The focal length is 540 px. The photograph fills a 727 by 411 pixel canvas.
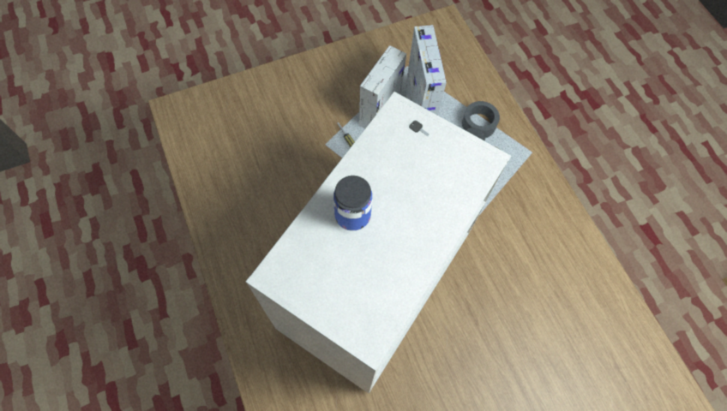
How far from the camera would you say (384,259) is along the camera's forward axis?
41.06 inches

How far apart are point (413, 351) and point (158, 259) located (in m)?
1.379

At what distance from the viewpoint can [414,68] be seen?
5.047ft

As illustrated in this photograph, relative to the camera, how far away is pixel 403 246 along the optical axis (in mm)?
1055

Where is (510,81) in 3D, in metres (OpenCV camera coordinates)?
(0.746, -0.628, 2.749)

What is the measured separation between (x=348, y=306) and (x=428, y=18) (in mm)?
1219

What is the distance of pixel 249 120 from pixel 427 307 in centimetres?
78.6

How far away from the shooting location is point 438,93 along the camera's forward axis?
4.744 ft

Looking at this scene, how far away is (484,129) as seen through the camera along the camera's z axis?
1622 millimetres

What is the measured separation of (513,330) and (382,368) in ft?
1.179

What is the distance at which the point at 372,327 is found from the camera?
3.243 feet

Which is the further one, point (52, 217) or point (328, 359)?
point (52, 217)

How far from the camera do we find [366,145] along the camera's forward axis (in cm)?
114.6

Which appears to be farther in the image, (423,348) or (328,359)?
(423,348)

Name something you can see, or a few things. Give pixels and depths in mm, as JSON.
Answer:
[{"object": "box", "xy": [425, 70], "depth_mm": 1417}, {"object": "jar", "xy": [352, 203], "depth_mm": 969}]

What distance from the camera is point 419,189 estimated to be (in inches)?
43.53

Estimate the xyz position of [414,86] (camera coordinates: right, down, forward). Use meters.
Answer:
(0.148, -0.346, 1.567)

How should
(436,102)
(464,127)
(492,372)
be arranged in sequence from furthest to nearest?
(464,127)
(436,102)
(492,372)
